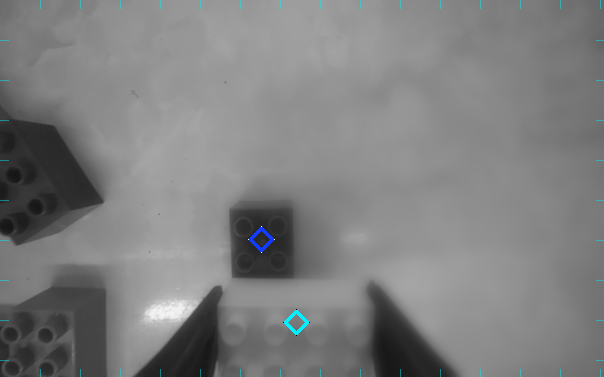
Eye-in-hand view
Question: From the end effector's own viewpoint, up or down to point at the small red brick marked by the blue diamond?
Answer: up

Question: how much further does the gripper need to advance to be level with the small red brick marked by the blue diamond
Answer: about 0.018 m

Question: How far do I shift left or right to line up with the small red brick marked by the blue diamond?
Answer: 0.017 m to the left

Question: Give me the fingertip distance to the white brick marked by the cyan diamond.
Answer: about 0.021 m

